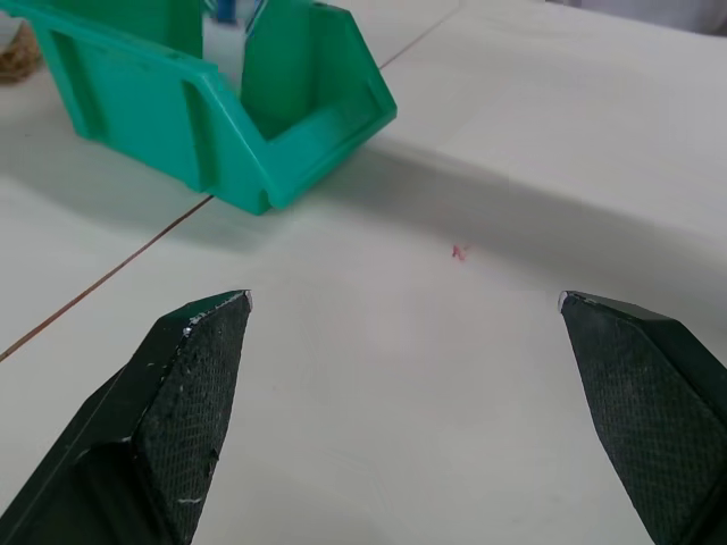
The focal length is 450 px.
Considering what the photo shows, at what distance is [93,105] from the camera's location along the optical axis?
0.785 ft

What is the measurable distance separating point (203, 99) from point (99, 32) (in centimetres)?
6.1

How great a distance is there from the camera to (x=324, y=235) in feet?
0.76

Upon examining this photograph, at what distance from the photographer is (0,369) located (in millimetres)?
164

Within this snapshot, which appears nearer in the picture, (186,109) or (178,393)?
(178,393)

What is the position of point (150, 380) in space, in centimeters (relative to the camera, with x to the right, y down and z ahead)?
(-3.0, 1.5, 6.3)

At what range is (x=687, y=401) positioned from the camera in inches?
2.48

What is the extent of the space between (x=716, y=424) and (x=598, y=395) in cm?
3.0

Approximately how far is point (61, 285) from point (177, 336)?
0.16m

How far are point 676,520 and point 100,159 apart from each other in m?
0.29

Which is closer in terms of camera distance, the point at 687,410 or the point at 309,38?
the point at 687,410

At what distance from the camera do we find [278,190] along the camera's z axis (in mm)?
203

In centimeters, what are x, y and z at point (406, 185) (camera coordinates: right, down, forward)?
(2.5, -5.2, 26.7)

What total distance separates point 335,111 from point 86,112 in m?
0.14

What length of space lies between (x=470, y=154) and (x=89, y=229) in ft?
0.74

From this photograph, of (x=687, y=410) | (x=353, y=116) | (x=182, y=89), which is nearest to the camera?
(x=687, y=410)

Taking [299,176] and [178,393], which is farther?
[299,176]

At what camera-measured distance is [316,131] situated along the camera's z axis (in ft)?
0.76

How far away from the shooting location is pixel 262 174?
0.20m

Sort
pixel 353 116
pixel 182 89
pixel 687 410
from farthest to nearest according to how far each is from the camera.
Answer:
pixel 353 116, pixel 182 89, pixel 687 410

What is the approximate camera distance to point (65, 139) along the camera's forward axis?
266mm

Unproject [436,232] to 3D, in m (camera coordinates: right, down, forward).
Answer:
(0.039, -0.022, 0.240)

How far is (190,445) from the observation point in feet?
0.23
